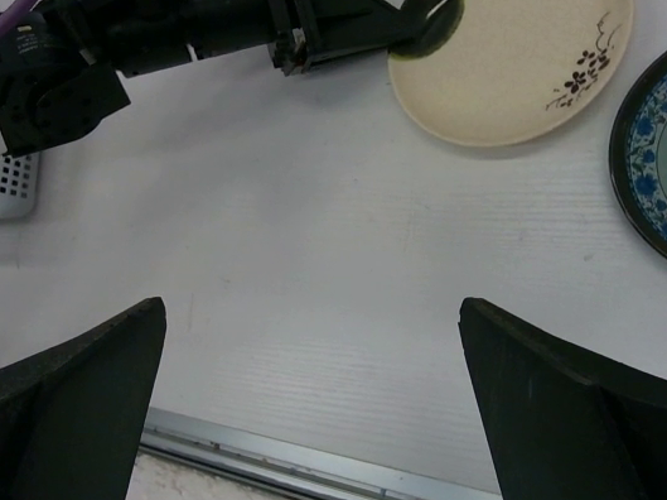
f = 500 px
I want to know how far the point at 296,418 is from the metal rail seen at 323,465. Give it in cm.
3.7 cm
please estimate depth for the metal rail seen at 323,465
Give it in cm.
35.9 cm
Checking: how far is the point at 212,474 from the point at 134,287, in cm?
18.2 cm
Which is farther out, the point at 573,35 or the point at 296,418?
the point at 296,418
